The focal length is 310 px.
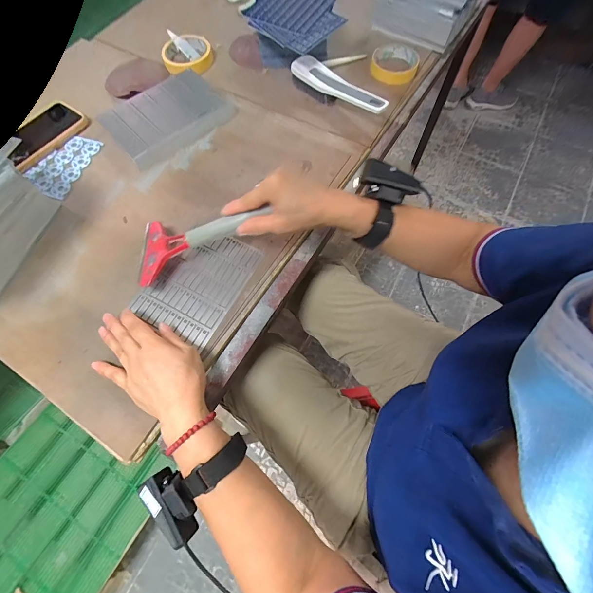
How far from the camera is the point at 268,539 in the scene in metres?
0.279

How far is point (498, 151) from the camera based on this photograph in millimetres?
1494

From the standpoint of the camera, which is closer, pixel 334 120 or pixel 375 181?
pixel 375 181

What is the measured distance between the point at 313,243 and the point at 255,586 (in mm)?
388

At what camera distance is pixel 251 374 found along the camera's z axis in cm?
43.8

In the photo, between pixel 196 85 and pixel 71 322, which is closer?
pixel 71 322

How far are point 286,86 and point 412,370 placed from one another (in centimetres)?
55.4

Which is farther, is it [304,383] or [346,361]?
[346,361]

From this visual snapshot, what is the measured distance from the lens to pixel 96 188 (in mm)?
488

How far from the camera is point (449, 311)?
1.188 metres

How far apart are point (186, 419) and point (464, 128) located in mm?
1823

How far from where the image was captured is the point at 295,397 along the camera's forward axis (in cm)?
43.7

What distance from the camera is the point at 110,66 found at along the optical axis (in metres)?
0.605

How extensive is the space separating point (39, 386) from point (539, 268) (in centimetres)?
54.6

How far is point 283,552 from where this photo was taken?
0.911ft

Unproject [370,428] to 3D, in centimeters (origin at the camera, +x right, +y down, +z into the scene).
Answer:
(11.6, 20.8, 48.3)

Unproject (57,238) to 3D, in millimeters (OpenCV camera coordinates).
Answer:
(-350, -84, 448)

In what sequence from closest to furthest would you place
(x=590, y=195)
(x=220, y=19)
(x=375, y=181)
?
(x=375, y=181), (x=220, y=19), (x=590, y=195)

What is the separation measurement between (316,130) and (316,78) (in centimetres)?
9.9

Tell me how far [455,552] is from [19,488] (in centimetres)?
119.0

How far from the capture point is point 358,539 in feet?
1.275

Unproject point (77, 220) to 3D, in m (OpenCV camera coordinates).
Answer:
(-0.330, -0.114, 0.462)

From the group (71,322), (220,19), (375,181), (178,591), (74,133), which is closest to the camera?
(375,181)
